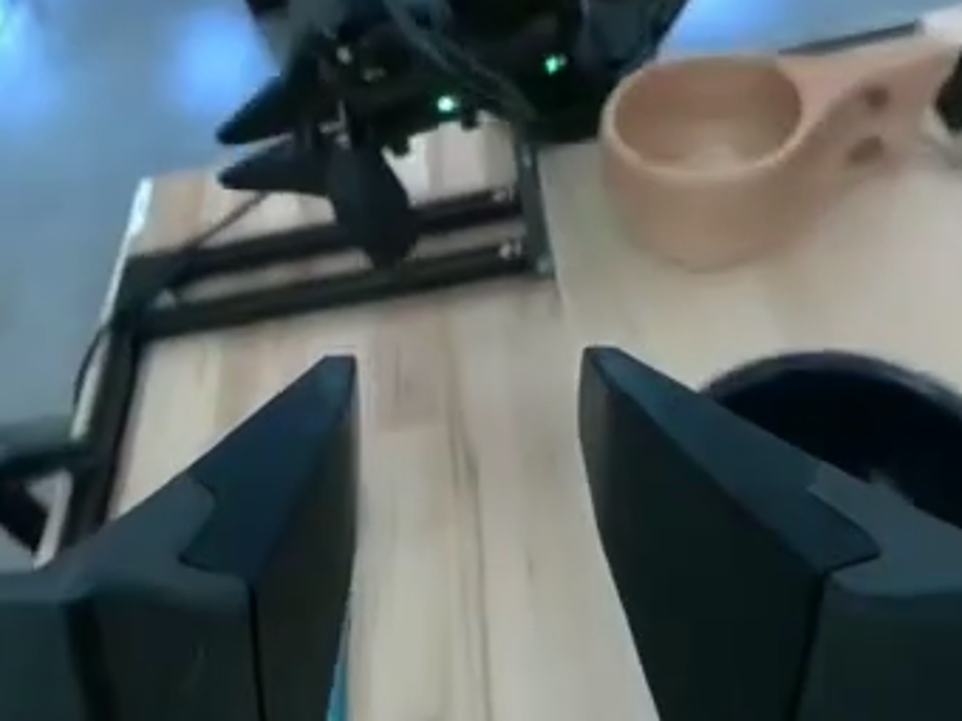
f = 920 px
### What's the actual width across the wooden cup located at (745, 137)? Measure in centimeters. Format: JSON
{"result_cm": 8.4}

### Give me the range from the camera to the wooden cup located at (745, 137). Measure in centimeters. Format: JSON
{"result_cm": 45.4}

